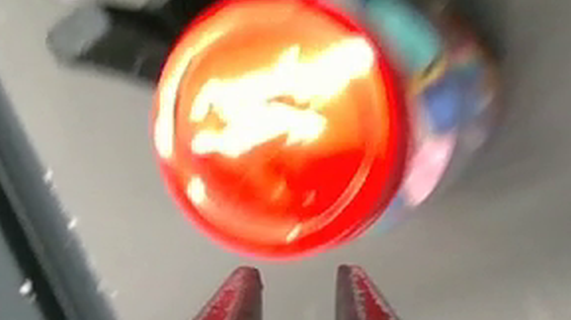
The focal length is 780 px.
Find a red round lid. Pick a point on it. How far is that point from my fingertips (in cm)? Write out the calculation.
Where the fingertips would meet: at (298, 285), depth ≈ 14.9 cm
Red round lid: at (281, 129), depth ≈ 17.9 cm
Forward = object depth - fingertip depth = 17.9 - 14.9 = 3.0 cm
Right of the fingertips ≈ -0.5 cm
Down from the fingertips ≈ -3.2 cm
Distance = √(forward² + right² + down²) = √(3.0² + (-0.5)² + (-3.2)²) = 4.4 cm
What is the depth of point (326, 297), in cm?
33.0
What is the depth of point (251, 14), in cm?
18.0
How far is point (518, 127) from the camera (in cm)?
29.1
